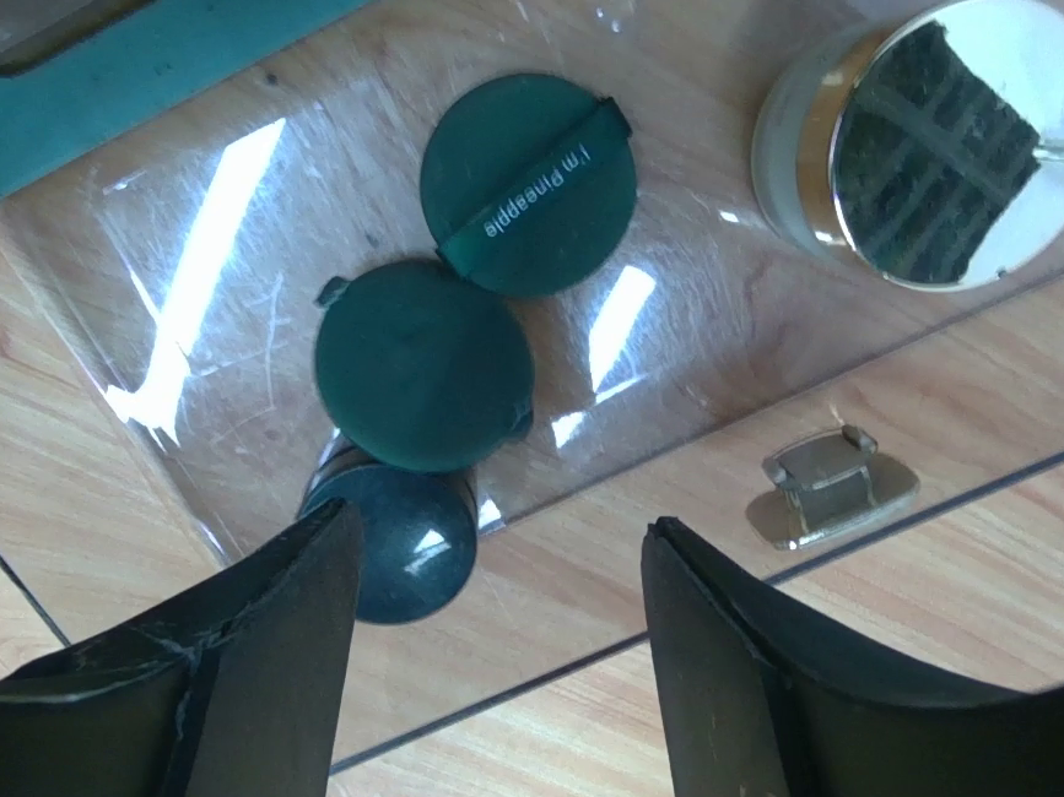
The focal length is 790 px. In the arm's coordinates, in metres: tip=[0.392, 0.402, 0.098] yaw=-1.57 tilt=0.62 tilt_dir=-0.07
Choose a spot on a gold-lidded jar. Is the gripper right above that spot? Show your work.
Gold-lidded jar: at (938, 139)
Spot straight below the gripper: (495, 463)
Gap right in the image ≈ 0.086 m
Gap up in the image ≈ 0.071 m
Image right, in the arm's axes = (cos(yaw), sin(yaw)) = (cos(-1.57), sin(-1.57)) = (0.001, -1.000)
Image up, in the arm's axes = (-sin(yaw), cos(yaw)) = (1.000, 0.001)
Move = gap right × image right + gap up × image up = 0.086 × (0.001, -1.000) + 0.071 × (1.000, 0.001) = (0.071, -0.086) m
Goal = tip + move = (0.392, 0.402) + (0.071, -0.086) = (0.463, 0.316) m
Length of the move = √(0.071² + (-0.086)²) = 0.112 m
Lined up (within 0.02 m)? 0.112 ≥ 0.02, so no
